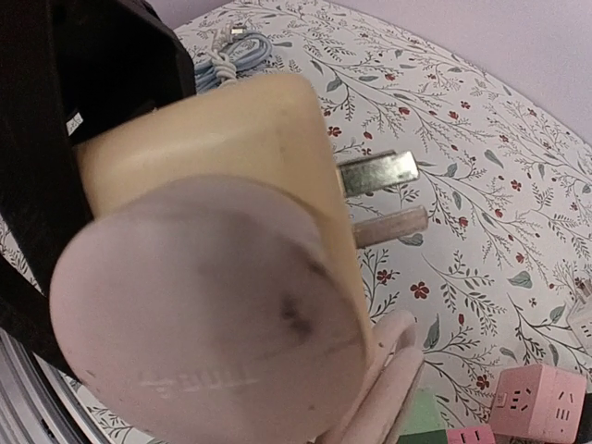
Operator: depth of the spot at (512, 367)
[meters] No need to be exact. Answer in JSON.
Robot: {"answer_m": 0.22}
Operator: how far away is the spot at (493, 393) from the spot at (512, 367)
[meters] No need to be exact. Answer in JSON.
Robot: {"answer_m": 0.03}
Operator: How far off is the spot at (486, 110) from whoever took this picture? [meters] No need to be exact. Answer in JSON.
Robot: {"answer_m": 0.39}
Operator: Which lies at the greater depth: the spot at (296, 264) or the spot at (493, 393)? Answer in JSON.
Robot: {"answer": "spot at (493, 393)"}
